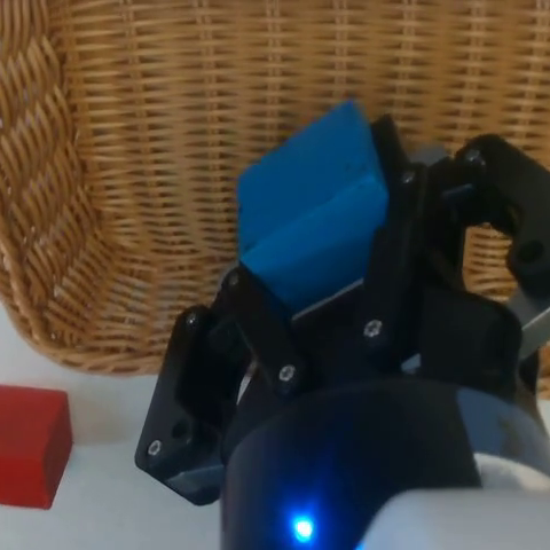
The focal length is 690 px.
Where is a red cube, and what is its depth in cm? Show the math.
Pixel: (12, 446)
Edges: (6, 503), (18, 386)
Size in the image = sqrt((18 - 6)**2 + (503 - 386)**2) = 118 px
Real size ~ 6.7 cm
Depth = focal length * real size / size in the image = 690 * 6.7 / 118 = 39.2 cm
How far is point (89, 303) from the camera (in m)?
0.329
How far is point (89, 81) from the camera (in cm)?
28.7
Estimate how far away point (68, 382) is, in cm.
41.6
